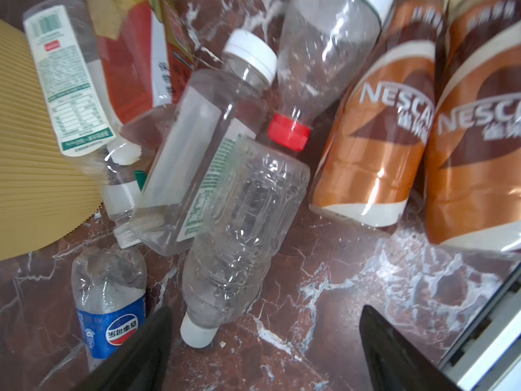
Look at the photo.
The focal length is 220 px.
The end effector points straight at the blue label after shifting 14.1 centimeters to the left and 10.2 centimeters down.
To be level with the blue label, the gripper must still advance 6.6 centimeters.
